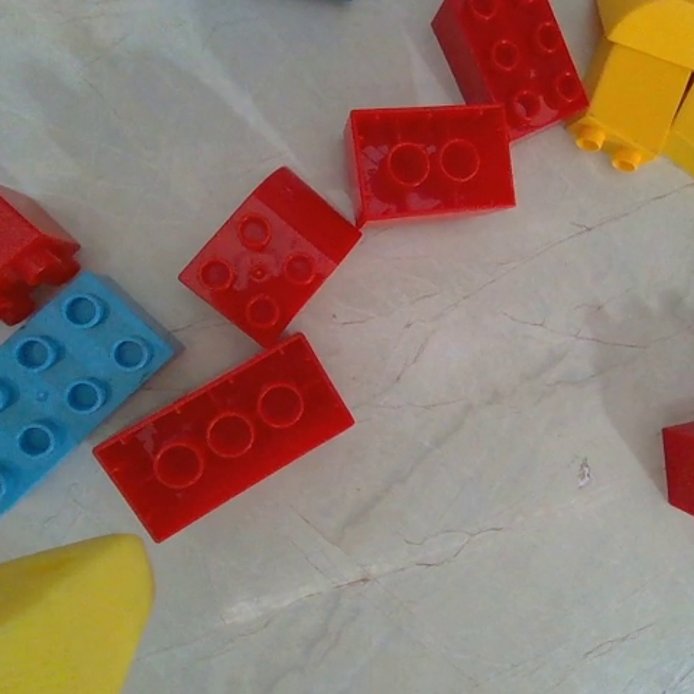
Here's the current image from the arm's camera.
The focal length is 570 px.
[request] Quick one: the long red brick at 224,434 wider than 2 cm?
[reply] yes
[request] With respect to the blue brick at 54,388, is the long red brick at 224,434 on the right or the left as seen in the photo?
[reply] right
